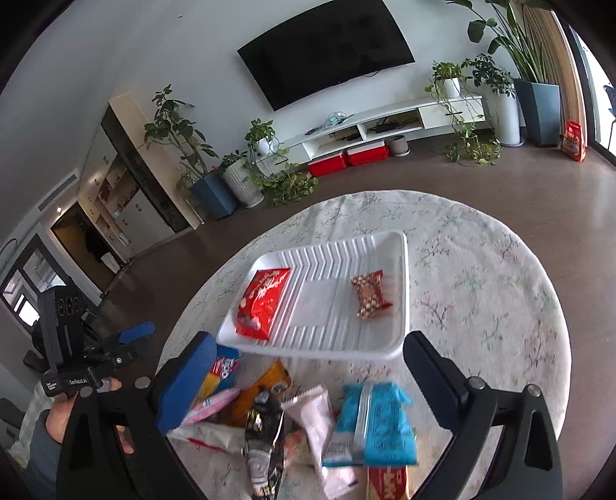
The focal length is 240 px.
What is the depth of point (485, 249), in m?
0.259
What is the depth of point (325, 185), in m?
1.904
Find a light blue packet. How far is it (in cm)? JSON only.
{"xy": [373, 419], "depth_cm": 15.9}
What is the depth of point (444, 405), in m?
0.061
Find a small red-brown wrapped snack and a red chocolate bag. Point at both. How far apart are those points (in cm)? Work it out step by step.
Small red-brown wrapped snack: pixel (369, 294), depth ≈ 28.6 cm
Red chocolate bag: pixel (261, 302), depth ≈ 32.8 cm
Gap across the image ≈ 14.2 cm
Depth gap = 32.8 − 28.6 = 4.2 cm
Straight-line distance = √(gap across the image² + depth gap²) = √(14.2² + 4.2²) = 14.8 cm
